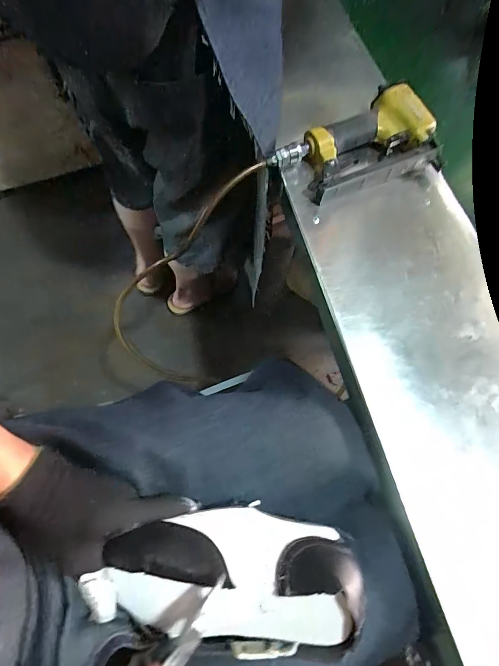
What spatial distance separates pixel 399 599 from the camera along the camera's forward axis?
1.127 ft

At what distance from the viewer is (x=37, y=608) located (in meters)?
0.315

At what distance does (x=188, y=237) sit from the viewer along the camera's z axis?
31.64 inches

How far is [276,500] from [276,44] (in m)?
0.550

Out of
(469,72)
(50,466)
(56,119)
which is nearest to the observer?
(50,466)

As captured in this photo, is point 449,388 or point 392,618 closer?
point 392,618

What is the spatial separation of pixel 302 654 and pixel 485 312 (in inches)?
15.45

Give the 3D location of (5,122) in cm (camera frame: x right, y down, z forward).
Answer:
(-69.7, -60.1, 106.2)

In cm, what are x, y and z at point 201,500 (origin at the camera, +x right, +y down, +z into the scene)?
(-5.0, 17.1, 38.2)

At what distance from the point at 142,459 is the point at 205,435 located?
6.6 cm

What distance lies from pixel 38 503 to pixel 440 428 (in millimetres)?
393

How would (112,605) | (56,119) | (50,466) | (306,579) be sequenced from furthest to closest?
(56,119), (50,466), (112,605), (306,579)

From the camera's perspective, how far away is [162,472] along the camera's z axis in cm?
37.7

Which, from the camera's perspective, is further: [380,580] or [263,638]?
[380,580]

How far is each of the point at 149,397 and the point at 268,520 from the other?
0.622 feet

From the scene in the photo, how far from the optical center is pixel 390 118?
20.10 inches

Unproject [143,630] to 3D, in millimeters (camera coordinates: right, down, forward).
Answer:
(-95, 267, 334)

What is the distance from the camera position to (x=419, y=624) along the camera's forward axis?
1.110ft

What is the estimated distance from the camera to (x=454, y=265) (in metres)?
0.461

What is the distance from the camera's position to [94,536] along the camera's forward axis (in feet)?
1.077

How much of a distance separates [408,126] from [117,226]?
2.518 ft

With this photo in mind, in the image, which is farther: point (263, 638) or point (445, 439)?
point (445, 439)

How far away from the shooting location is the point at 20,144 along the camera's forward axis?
44.18 inches
